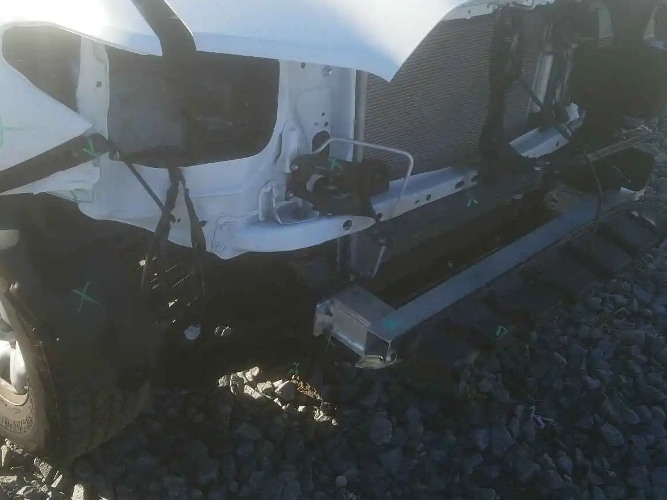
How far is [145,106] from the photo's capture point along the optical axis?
1744 millimetres

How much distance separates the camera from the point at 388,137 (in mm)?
2079

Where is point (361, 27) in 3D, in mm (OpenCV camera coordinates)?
(61, -479, 1593)

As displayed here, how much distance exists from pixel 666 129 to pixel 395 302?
10.3 feet

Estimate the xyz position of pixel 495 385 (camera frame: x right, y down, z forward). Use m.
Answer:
(0.57, 0.48, 2.65)

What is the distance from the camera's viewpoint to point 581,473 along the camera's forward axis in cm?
242

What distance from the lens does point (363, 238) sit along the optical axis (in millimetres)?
2178

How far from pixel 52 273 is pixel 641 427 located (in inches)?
78.0

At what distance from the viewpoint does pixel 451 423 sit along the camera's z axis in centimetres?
251

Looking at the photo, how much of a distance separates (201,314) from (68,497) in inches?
28.0

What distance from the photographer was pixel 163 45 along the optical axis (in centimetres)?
147

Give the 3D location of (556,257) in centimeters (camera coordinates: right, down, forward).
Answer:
(74, 2, 251)

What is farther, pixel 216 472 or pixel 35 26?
pixel 216 472

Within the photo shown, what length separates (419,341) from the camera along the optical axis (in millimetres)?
2079

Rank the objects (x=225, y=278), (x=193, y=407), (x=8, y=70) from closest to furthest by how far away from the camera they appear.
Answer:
(x=8, y=70)
(x=225, y=278)
(x=193, y=407)

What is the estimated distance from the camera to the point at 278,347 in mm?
2152

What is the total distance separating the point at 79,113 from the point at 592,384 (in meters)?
1.98

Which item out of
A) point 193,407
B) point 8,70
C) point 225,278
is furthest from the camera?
point 193,407

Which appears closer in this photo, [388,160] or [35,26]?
[35,26]

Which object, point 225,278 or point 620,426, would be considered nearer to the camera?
point 225,278

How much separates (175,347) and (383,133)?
32.5 inches

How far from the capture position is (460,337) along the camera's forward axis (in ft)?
7.00

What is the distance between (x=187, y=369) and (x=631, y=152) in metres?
1.93
